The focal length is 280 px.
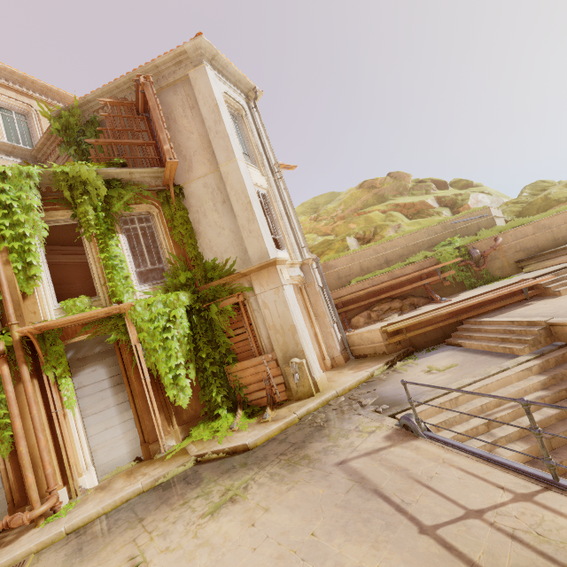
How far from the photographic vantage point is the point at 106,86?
414 inches

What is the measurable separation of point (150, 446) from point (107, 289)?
4869 millimetres

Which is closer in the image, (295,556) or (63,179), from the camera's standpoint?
(295,556)

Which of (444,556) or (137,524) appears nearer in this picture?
(444,556)

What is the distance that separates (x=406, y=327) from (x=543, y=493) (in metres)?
7.52

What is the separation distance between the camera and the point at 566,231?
1229 cm

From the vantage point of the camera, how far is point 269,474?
5.60 meters

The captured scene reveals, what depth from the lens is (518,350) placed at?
23.6 ft

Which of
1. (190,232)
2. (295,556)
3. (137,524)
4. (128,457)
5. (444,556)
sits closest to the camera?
(444,556)

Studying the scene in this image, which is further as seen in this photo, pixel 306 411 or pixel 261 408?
pixel 261 408

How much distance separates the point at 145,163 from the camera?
1083 cm

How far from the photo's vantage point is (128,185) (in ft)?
31.9

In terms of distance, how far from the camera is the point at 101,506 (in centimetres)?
626

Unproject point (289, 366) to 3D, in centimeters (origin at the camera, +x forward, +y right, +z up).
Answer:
(892, 18, -261)

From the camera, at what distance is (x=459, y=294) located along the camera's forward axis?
12344mm

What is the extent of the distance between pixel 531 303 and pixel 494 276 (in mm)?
3453

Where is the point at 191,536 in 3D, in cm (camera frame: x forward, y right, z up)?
(457, -148, -408)

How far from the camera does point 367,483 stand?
4406 millimetres

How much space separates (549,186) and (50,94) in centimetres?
3025

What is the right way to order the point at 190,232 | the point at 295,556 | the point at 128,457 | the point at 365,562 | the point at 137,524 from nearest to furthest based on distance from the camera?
the point at 365,562 → the point at 295,556 → the point at 137,524 → the point at 128,457 → the point at 190,232

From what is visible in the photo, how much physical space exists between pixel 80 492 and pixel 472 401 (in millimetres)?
9781

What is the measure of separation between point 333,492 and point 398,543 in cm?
136

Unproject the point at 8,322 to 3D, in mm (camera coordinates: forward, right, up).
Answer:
(7137, -6925, -970)
